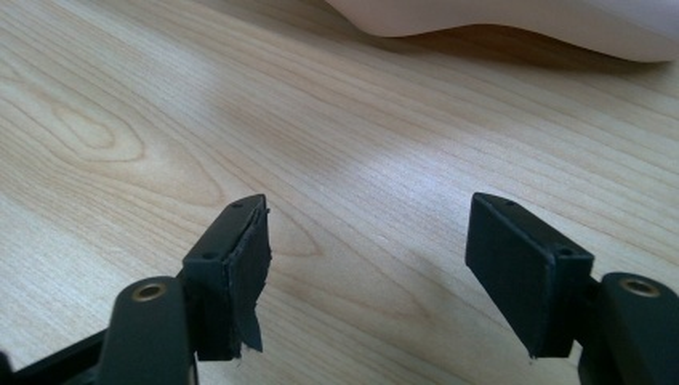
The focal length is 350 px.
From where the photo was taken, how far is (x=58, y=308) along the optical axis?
0.109m

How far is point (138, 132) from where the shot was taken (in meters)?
0.134

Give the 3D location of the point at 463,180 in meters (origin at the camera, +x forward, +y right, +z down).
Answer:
(0.130, 0.046, -0.004)

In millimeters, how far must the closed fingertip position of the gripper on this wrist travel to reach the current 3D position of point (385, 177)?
23

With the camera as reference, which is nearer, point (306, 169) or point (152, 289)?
point (152, 289)

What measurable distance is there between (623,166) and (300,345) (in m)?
0.138

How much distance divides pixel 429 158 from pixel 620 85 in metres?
0.094

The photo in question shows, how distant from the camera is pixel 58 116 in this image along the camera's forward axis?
0.136 m

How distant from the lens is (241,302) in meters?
0.070

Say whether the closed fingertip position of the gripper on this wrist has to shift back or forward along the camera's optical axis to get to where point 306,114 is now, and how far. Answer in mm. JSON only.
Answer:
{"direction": "forward", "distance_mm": 27}

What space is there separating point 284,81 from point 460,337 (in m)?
0.116

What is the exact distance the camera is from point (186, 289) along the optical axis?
2.59 inches

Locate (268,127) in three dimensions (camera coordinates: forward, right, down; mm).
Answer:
(136, -28, -25)

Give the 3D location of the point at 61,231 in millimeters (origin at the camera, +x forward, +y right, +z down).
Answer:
(119, -95, 14)

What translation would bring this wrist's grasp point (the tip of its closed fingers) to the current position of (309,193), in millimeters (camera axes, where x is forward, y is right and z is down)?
(14, -19, -6)

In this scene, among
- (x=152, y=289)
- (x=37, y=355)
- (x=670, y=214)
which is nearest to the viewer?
(x=152, y=289)

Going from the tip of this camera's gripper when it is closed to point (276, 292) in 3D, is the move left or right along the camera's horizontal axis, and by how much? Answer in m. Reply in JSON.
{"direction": "left", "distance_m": 0.029}

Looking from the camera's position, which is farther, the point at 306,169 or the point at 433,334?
the point at 306,169

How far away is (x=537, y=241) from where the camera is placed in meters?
0.070

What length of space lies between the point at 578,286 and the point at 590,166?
0.089 m

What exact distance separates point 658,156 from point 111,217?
0.680 feet

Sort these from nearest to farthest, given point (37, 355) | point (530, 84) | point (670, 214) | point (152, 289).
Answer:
1. point (152, 289)
2. point (37, 355)
3. point (670, 214)
4. point (530, 84)

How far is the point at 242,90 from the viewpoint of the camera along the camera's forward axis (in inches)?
5.63

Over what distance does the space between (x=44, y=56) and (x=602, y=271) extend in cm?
23.4

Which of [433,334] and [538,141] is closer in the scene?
[433,334]

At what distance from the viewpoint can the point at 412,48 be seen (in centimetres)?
15.4

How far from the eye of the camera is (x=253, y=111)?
0.139 metres
